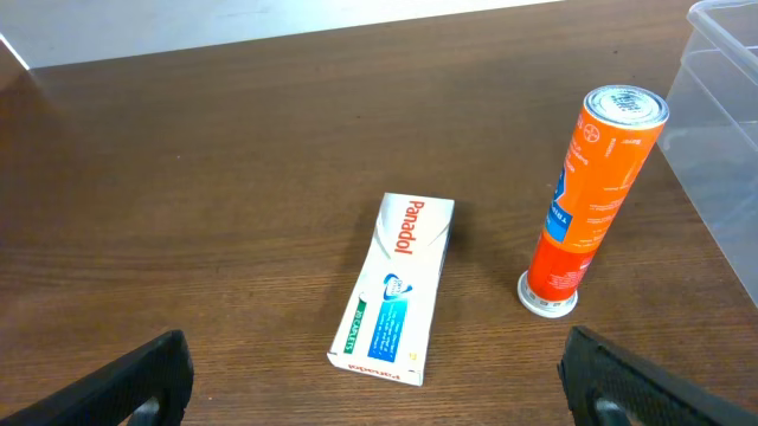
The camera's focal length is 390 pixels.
### gripper aperture needed for the white pill box at x=380, y=343? [metres] No need to be exact. Return JSON.
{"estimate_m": 0.05}

### please estimate depth for the white cap at x=551, y=309
[metres] No need to be exact. Return JSON.
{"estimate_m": 0.23}

